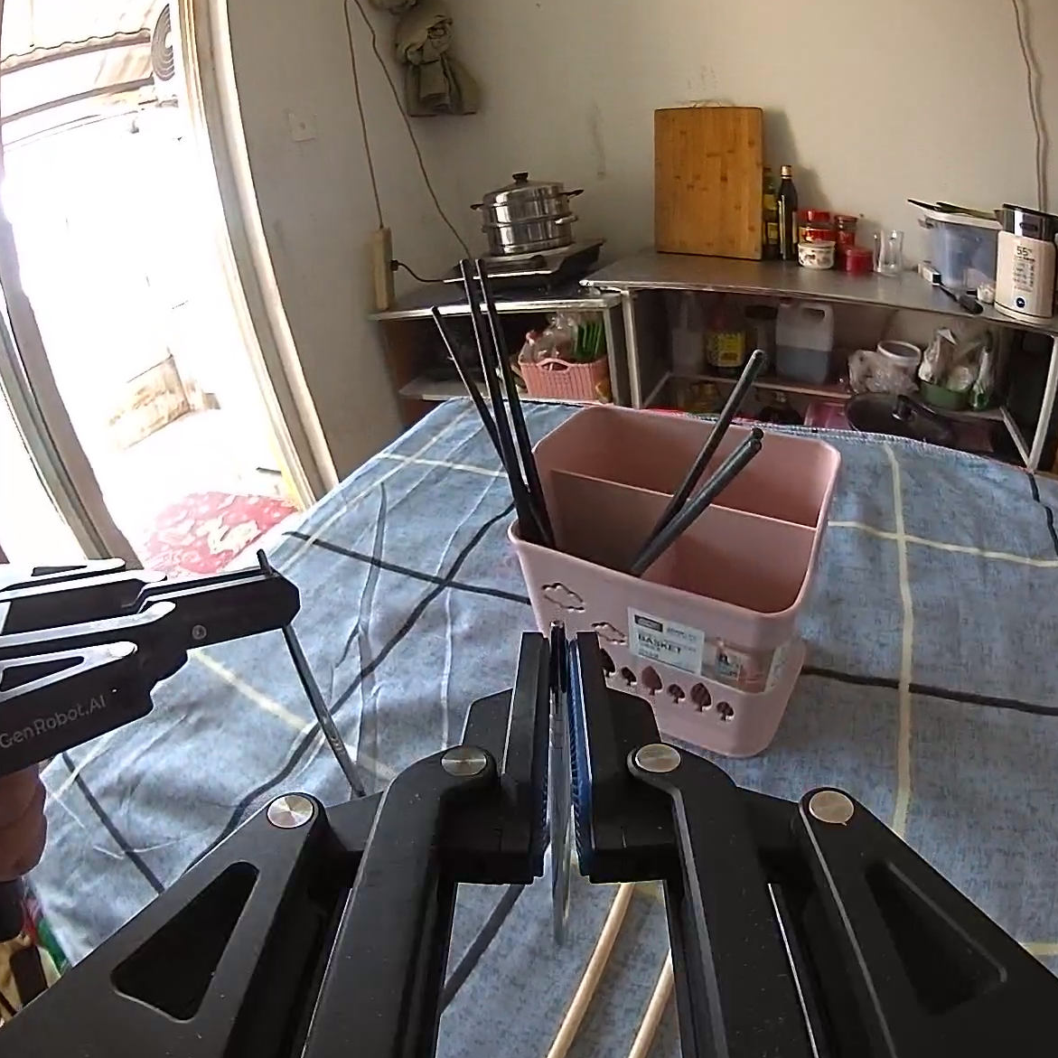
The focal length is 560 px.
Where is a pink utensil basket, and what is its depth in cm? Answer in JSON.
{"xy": [698, 636], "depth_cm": 23.7}
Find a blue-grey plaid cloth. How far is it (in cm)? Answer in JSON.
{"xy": [974, 688], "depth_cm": 25.4}
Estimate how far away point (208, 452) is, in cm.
263.3
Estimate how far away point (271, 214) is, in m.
1.108
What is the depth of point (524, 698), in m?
0.095
